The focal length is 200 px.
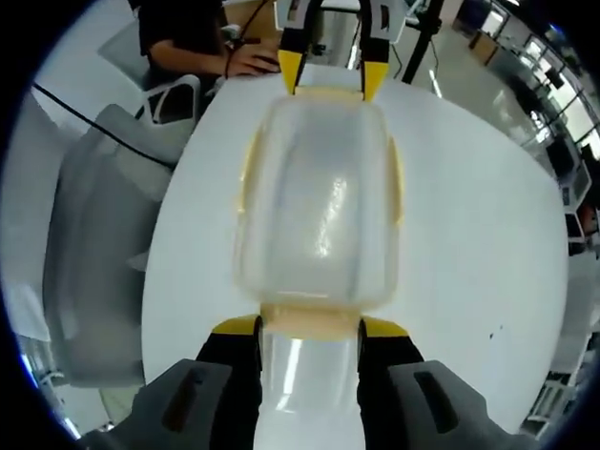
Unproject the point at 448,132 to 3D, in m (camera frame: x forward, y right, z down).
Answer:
(0.285, 0.288, -0.185)

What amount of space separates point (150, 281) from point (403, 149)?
445 mm

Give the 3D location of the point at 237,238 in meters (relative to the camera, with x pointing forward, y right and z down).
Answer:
(0.245, -0.079, 0.017)

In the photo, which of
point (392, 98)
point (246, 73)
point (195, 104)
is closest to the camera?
point (392, 98)

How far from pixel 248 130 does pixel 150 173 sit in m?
0.188

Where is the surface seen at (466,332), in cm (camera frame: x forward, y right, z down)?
(19.8, 25.6, 16.5)

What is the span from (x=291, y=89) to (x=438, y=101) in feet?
1.260

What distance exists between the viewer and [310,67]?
1.096 ft

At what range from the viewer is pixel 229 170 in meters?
0.273

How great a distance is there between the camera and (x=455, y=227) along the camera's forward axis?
0.786 ft

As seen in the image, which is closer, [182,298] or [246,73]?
[182,298]

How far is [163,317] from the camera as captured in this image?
0.225 meters

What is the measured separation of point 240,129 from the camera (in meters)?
0.293

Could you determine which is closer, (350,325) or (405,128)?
(350,325)

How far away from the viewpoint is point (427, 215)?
0.245 m

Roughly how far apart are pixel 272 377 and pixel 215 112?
1.415 ft

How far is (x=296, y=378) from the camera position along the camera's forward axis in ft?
0.660

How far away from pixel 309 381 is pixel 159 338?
229mm

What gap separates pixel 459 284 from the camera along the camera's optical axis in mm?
219

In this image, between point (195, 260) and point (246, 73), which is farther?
point (246, 73)

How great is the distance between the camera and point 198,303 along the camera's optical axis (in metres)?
0.229

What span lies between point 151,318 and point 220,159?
0.892 feet

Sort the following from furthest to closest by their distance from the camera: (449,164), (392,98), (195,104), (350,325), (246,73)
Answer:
1. (195,104)
2. (246,73)
3. (392,98)
4. (449,164)
5. (350,325)
